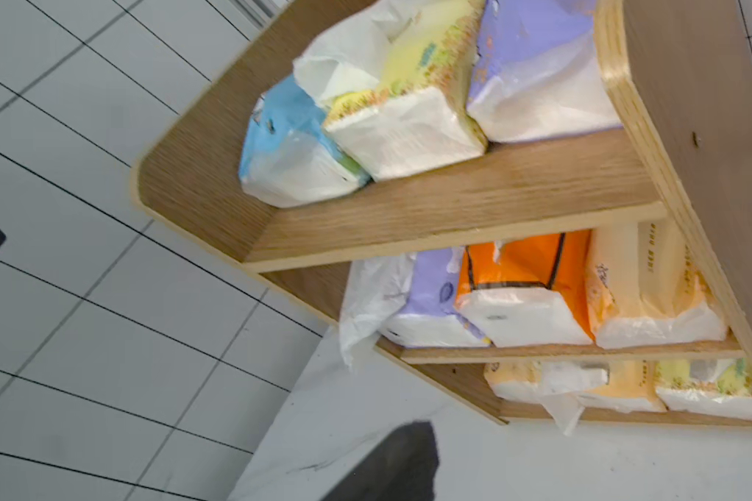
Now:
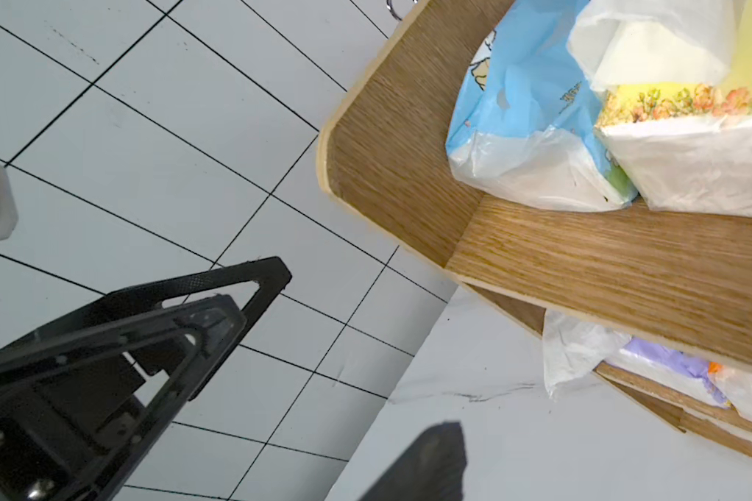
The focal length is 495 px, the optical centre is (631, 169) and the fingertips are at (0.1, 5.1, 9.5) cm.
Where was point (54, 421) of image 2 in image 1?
out of view
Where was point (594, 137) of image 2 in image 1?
[324, 135]
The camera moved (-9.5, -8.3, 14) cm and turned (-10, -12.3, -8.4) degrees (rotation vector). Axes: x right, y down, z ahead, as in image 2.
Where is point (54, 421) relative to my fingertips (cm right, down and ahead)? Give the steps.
Match in image 1: out of view, so can't triangulate
Depth by eye ≈ 18.1 cm
Right of the camera ≈ -21.2 cm
Down from the camera ≈ 8.7 cm
Offset = (right, down, depth) − fingertips = (-21.2, 8.7, 18.1) − (0.1, 5.1, 9.5) = (-21.3, 3.6, 8.6) cm
Would closing now pinch that exact spot? no
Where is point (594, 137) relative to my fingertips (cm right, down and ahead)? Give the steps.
Match in image 1: (324, 135)
Lens distortion: small
With the camera's turn undone = (324, 135) rotated by (10, 12.3, 8.4) degrees = (462, 19)
Shift in x = 462 − 594 = -132 px
Pixels from centre = 462 − 631 = -169 px
Depth = (focal length × move right − pixels from centre × move ahead) ÷ shift = (495 × (-9.5) − (-169) × 14) ÷ (-132) = (-4702.5 − (-2366)) ÷ (-132) = -2336.5 ÷ (-132) = 17.7 cm
Right of the camera = (x − centre x) × depth ÷ focal length = (594 − 631) × 17.7 ÷ 495 = -1.3 cm
Down from the camera = (y − centre y) × depth ÷ focal length = (137 − 169) × 17.7 ÷ 495 = -1.1 cm
Offset = (right, down, depth) − fingertips = (-1.3, -1.1, 17.7) − (0.1, 5.1, 9.5) = (-1.4, -6.2, 8.2) cm
Would closing now pinch that exact spot? no
